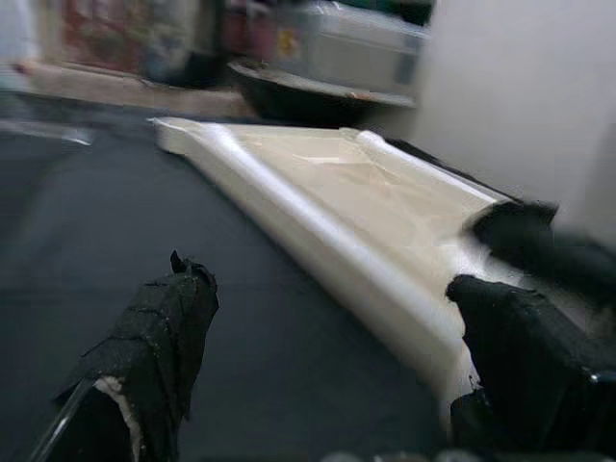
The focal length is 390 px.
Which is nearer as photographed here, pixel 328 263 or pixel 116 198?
pixel 328 263

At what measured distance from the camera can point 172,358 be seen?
7.6 cm

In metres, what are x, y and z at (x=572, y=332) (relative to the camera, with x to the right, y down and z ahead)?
(0.047, 0.019, 0.071)

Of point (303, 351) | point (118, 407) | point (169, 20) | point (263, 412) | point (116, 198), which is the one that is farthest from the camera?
point (169, 20)

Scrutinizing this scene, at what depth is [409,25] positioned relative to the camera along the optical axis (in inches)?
31.44

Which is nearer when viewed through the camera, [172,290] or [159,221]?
[172,290]

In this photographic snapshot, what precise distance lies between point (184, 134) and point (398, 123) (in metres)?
0.581

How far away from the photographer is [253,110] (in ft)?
2.872

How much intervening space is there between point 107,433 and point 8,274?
0.248 m

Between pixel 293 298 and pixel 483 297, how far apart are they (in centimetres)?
20.2

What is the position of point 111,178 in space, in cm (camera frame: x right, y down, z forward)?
(-21.2, -5.4, 40.9)

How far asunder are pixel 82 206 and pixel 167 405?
1.076ft

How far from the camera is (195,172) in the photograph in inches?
18.70

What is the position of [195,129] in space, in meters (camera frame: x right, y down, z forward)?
(-0.146, -0.125, 0.485)

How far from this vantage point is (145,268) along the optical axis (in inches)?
11.14

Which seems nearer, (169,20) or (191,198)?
(191,198)

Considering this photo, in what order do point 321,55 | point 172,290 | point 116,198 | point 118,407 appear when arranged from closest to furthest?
point 118,407
point 172,290
point 116,198
point 321,55

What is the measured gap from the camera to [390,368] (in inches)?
9.46

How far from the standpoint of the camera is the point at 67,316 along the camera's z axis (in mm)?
226

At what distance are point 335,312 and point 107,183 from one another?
0.274 meters

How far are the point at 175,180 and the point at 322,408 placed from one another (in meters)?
0.321

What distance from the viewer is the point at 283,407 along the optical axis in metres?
0.201

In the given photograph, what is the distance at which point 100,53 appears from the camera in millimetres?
918
